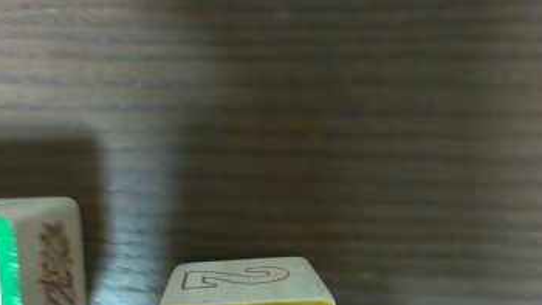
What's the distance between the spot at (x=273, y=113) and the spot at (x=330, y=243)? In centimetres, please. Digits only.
3.1

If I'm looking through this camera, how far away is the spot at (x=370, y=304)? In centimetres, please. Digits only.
11.1

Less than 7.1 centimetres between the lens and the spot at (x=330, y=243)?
nope

